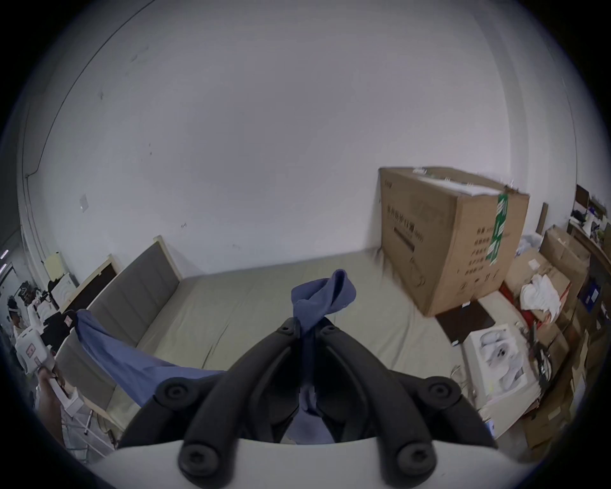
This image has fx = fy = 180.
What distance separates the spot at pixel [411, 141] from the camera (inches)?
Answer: 31.5 inches
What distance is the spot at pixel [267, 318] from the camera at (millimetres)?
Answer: 761 millimetres
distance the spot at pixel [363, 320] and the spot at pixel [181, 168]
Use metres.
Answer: 1.253 metres
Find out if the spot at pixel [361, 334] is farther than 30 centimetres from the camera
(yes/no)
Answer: Yes
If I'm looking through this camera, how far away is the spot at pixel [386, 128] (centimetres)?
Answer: 77.7 centimetres
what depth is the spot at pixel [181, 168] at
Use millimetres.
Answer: 852 millimetres
